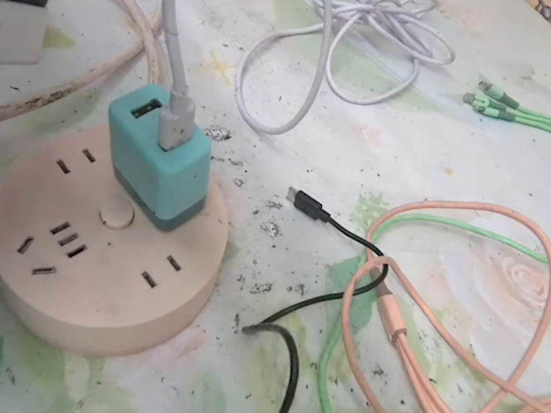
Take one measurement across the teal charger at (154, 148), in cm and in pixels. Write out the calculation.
Real size ≈ 5.5 cm
Endpoints: (114, 101), (203, 206)
Size in pixels = √((203 - 114)² + (206 - 101)²) = 138 px
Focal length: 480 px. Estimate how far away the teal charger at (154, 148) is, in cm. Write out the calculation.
Distance from the camera = focal length · real size / size in pixels = 480 · 5.5 / 138 = 19.1 cm
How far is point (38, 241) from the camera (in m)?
0.20
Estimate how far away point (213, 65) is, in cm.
33.4
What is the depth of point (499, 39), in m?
0.49
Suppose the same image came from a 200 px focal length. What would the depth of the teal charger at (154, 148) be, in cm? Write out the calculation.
Distance from the camera = focal length · real size / size in pixels = 200 · 5.5 / 138 = 8.0 cm
